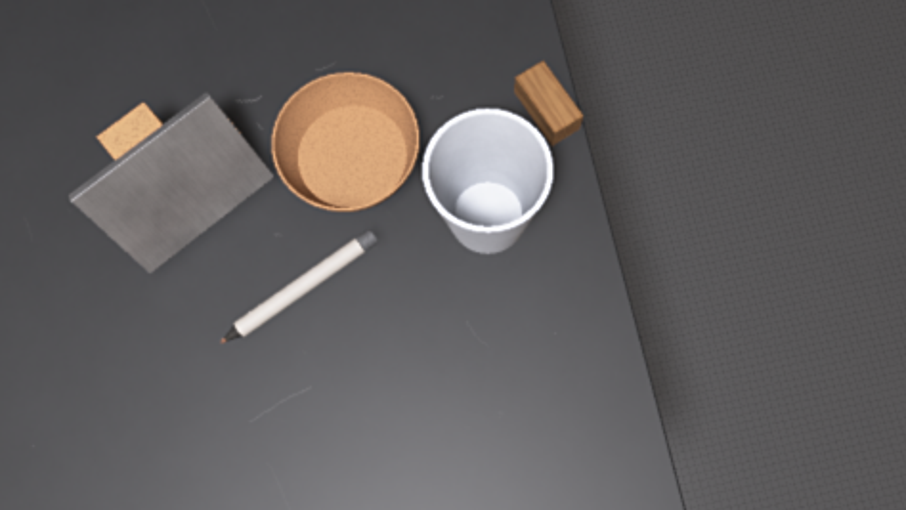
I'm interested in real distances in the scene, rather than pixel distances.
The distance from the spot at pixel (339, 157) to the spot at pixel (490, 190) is 12.0 cm.
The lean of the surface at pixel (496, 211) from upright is 90°.
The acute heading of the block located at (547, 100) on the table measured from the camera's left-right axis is 58°.
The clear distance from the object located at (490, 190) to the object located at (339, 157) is 2.8 cm.
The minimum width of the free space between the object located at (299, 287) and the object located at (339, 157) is 1.5 cm.
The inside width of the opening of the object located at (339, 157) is 10.5 cm.
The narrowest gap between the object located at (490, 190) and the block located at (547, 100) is 4.3 cm.
